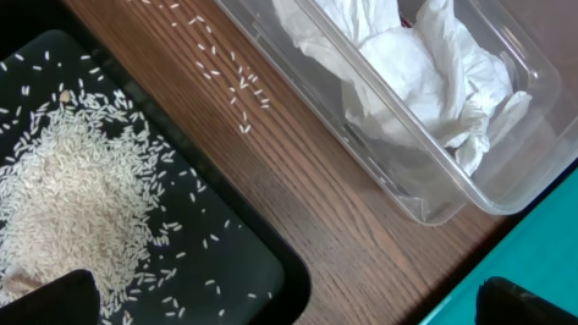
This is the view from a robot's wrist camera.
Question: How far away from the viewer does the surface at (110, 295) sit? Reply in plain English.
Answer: The surface at (110, 295) sits about 26.6 centimetres away.

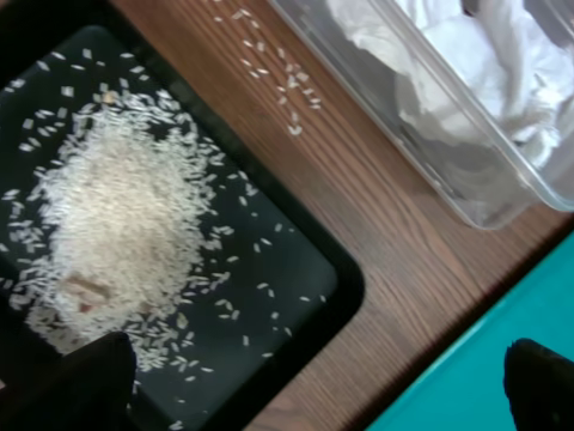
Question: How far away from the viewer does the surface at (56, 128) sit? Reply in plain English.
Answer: The surface at (56, 128) sits about 26.9 centimetres away.

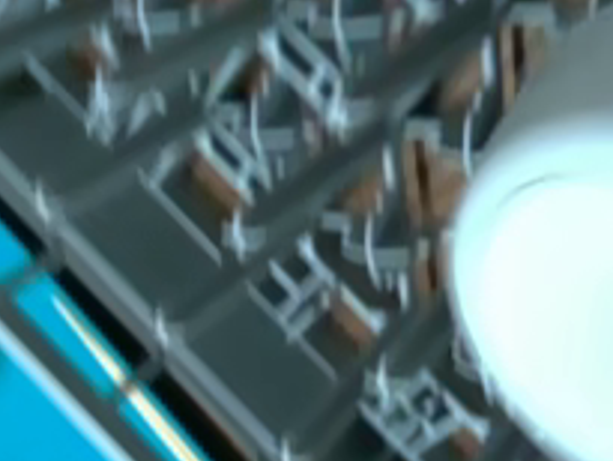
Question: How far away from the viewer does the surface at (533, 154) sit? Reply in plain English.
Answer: The surface at (533, 154) sits about 19.3 centimetres away.

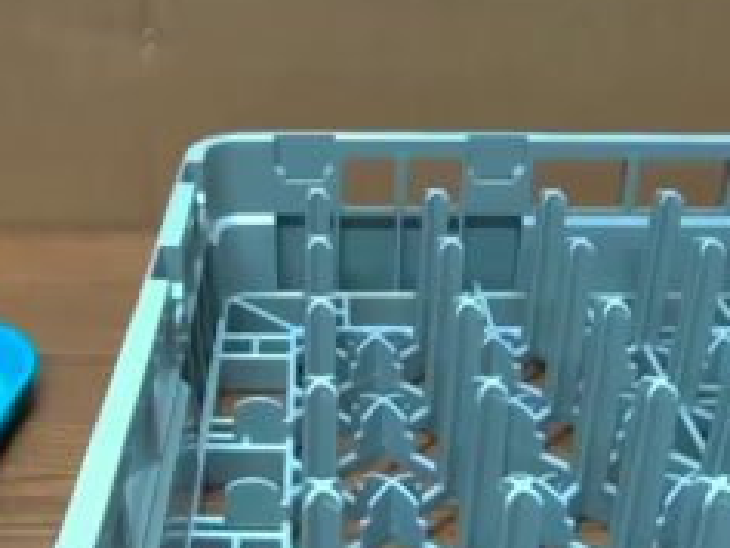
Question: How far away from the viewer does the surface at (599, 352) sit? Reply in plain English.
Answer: The surface at (599, 352) sits about 38.0 centimetres away.

